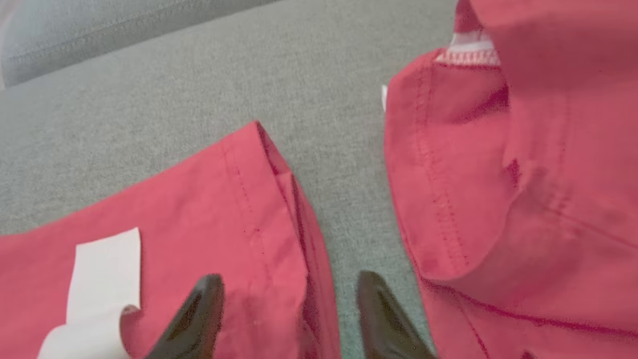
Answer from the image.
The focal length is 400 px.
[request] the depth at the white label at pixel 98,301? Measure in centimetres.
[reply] ~11.8 centimetres
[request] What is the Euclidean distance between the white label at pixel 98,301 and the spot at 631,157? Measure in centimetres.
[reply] ~16.5 centimetres
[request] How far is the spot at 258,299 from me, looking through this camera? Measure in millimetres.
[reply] ~113 millimetres
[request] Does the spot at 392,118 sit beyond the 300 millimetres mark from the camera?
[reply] no
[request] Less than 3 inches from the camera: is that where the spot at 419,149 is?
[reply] no
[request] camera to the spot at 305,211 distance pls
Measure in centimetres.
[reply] ~13.9 centimetres
